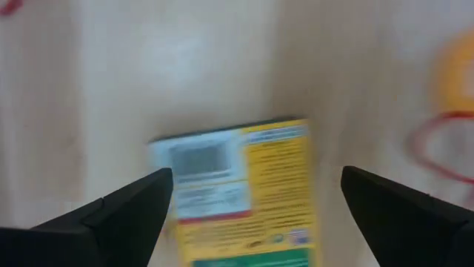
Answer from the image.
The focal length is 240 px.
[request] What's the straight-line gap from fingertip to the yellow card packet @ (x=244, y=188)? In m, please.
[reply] 0.010 m.
